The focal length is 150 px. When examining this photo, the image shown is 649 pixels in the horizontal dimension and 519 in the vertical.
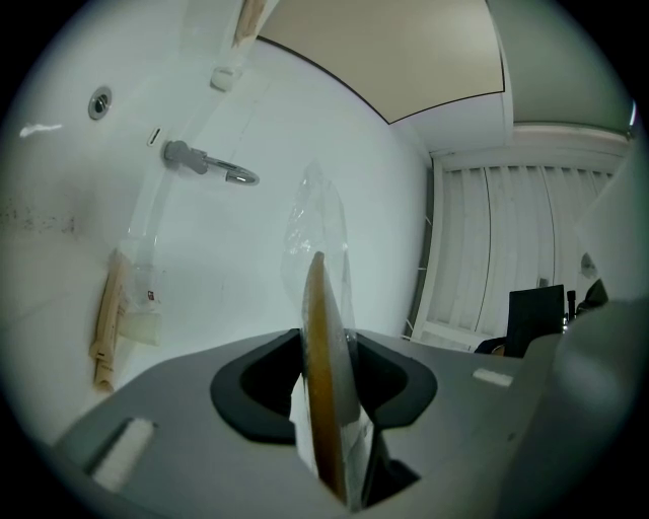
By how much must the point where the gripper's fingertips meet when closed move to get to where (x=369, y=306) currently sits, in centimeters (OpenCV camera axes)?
(28.4, 25.8, 84.1)

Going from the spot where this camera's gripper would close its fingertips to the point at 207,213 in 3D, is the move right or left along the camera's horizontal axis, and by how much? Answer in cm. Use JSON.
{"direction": "left", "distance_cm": 33.6}

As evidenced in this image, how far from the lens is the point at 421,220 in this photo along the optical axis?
1481 millimetres

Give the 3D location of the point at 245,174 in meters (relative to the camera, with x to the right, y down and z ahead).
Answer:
(-0.169, -0.181, 0.283)

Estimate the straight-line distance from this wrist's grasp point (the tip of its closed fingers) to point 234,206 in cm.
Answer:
45.6

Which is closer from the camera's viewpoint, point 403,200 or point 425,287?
point 403,200

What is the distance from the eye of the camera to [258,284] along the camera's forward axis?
0.479 meters

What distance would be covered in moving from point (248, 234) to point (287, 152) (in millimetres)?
333

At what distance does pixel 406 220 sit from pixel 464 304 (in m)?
1.123

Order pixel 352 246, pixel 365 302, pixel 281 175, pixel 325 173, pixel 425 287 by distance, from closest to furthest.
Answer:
pixel 281 175
pixel 325 173
pixel 352 246
pixel 365 302
pixel 425 287

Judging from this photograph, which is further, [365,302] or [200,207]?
[365,302]

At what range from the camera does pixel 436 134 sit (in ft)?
3.674

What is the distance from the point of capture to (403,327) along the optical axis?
1469mm

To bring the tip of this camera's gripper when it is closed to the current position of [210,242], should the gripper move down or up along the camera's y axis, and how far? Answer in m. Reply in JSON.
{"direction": "up", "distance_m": 0.099}

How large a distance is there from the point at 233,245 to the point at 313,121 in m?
0.618

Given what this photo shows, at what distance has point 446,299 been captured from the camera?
4.569ft

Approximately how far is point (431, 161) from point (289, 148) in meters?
2.115

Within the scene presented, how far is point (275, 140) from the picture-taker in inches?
17.62

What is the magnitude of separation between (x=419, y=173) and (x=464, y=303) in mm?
1489

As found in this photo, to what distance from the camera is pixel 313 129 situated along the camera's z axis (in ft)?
1.770

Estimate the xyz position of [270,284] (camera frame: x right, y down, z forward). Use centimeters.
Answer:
(-18.8, 8.8, 50.8)

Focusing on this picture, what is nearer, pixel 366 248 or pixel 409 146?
pixel 366 248

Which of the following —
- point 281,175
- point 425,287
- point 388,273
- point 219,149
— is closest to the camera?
point 219,149

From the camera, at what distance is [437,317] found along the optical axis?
1.418 m

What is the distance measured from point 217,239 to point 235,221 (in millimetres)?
76

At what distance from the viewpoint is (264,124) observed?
0.408 meters

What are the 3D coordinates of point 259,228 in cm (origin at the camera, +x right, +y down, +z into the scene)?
(-21.1, -9.8, 46.4)
